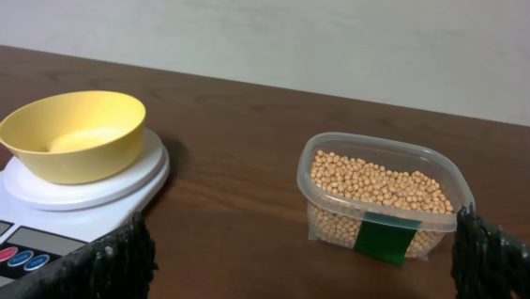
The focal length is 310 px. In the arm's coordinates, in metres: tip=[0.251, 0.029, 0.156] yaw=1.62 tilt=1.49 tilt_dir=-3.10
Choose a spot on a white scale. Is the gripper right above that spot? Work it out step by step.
White scale: pixel (57, 216)
Going straight down, the gripper lands: below the image
Gap right in the image ~ -0.196 m
Gap up in the image ~ 0.125 m
Image right, in the arm's axes = (cos(yaw), sin(yaw)) = (cos(1.62), sin(1.62)) = (-0.049, 0.999)
Image up, in the arm's axes = (-sin(yaw), cos(yaw)) = (-0.999, -0.049)
Move = gap right * image right + gap up * image up = -0.196 * (-0.049, 0.999) + 0.125 * (-0.999, -0.049) = (-0.115, -0.202) m
New position = tip + move = (0.251, 0.029) + (-0.115, -0.202) = (0.136, -0.173) m
Length of the move = sqrt((-0.115)**2 + (-0.202)**2) = 0.232 m
Lined up (within 0.02 m)? 0.232 >= 0.02, so no
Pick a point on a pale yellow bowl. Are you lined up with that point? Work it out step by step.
Pale yellow bowl: pixel (71, 133)
Going straight down, the gripper lands: below the image
Gap right in the image ~ -0.230 m
Gap up in the image ~ 0.210 m
Image right, in the arm's axes = (cos(yaw), sin(yaw)) = (cos(1.62), sin(1.62)) = (-0.049, 0.999)
Image up, in the arm's axes = (-sin(yaw), cos(yaw)) = (-0.999, -0.049)
Move = gap right * image right + gap up * image up = -0.230 * (-0.049, 0.999) + 0.210 * (-0.999, -0.049) = (-0.199, -0.240) m
New position = tip + move = (0.251, 0.029) + (-0.199, -0.240) = (0.052, -0.211) m
Length of the move = sqrt((-0.199)**2 + (-0.240)**2) = 0.312 m
Lined up (within 0.02 m)? 0.312 >= 0.02, so no
